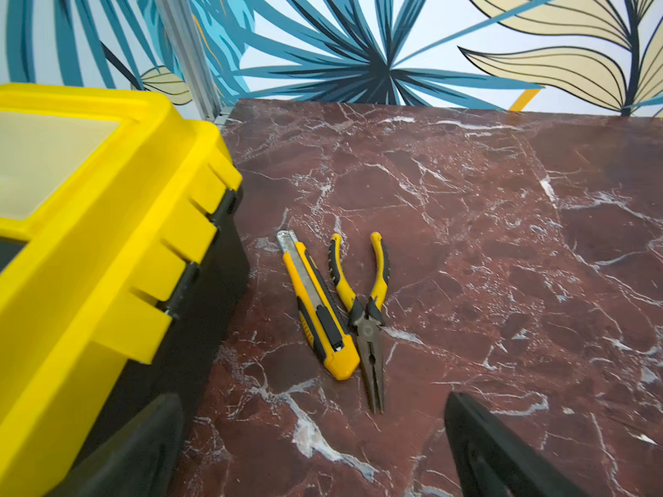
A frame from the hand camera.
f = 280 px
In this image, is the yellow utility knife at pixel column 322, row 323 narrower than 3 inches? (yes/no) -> Yes
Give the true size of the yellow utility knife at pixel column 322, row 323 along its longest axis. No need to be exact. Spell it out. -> Six inches
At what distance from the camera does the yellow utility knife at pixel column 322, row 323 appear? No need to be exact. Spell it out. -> Ten inches
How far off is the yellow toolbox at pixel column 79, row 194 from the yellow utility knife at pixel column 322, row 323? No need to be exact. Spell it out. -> Seven inches
